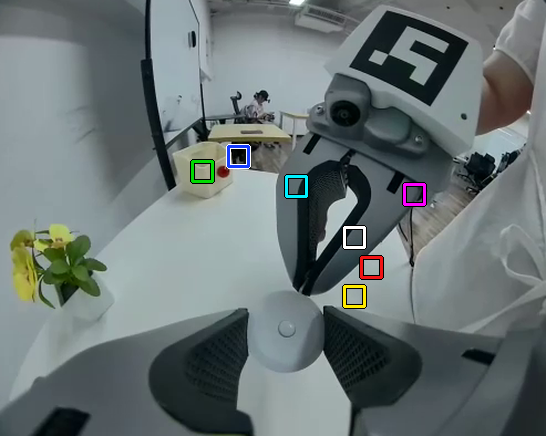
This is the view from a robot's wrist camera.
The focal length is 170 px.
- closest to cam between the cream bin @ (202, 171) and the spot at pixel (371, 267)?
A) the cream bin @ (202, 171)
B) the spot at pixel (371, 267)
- B
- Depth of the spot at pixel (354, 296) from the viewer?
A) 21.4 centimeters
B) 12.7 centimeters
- A
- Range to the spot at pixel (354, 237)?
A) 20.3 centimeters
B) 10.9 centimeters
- B
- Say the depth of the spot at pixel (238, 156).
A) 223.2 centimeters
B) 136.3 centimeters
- A
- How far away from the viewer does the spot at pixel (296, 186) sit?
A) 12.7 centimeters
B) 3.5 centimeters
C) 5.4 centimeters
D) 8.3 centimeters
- A
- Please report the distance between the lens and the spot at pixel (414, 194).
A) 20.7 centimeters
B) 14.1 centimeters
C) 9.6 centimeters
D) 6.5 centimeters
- C
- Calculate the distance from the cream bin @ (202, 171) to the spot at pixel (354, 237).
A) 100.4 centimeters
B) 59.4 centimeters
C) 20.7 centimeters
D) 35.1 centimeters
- D
